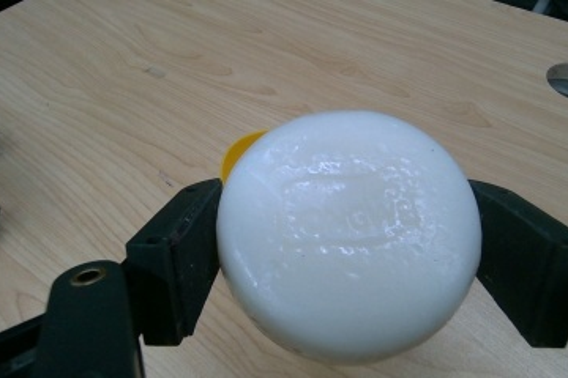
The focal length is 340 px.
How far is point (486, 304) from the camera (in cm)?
19.2
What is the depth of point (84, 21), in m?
0.363
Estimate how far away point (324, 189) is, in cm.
7.9
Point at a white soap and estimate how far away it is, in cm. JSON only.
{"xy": [349, 227], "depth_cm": 7.5}
